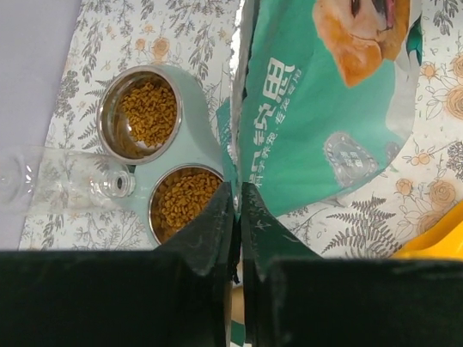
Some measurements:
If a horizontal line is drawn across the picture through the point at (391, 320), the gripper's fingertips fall above it.
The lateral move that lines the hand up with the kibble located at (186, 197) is 7.0 cm left.
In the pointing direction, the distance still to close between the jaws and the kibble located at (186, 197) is 17.2 cm.
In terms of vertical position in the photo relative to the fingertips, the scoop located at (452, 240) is further down.
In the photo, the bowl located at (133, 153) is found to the left of the gripper.
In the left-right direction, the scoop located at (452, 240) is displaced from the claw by 20.0 cm right.
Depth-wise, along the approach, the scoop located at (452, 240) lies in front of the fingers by 7.3 cm.
